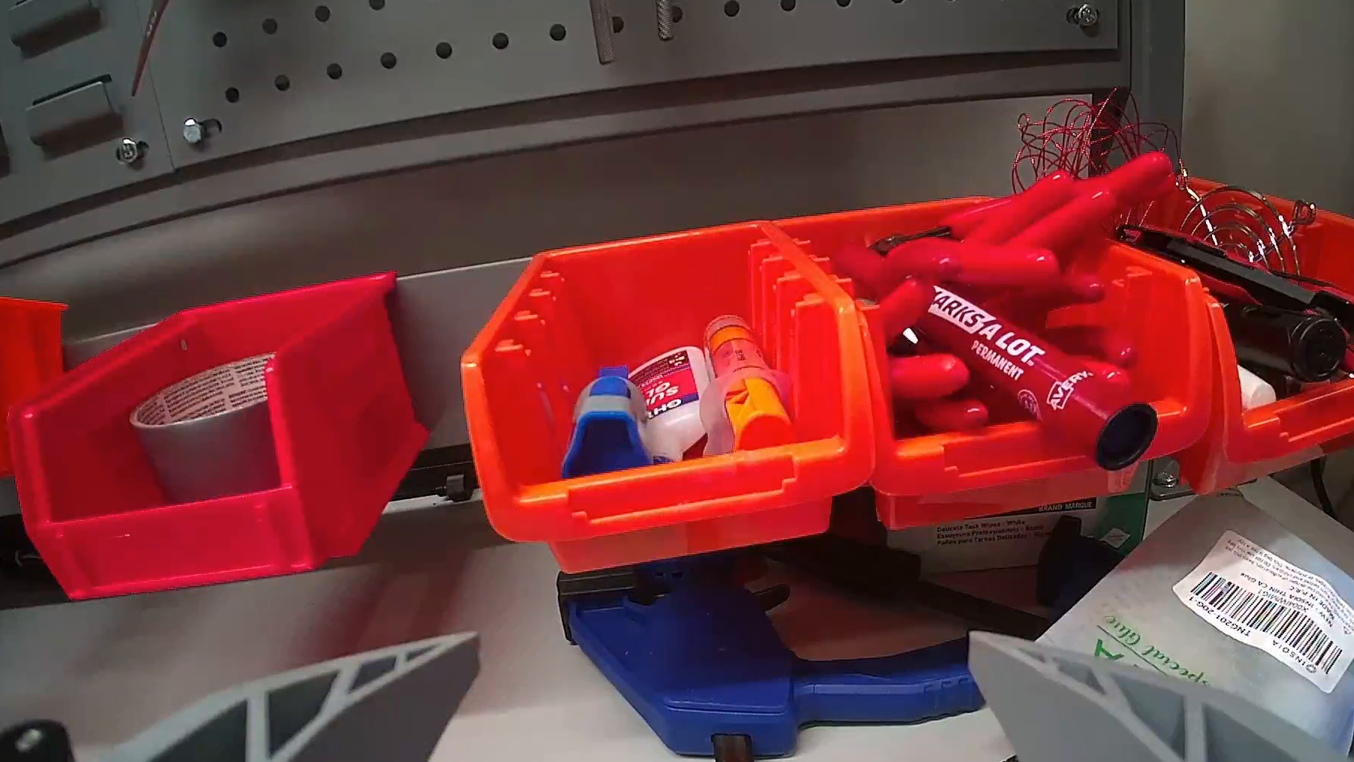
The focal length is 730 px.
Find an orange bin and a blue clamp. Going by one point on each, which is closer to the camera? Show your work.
Orange bin: pixel (526, 384), depth ≈ 20.6 cm
Blue clamp: pixel (679, 637), depth ≈ 28.1 cm
Comparison: 20.6 < 28.1
Closer: orange bin
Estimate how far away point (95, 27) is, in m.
0.274
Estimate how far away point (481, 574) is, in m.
0.382
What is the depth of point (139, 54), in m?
0.283
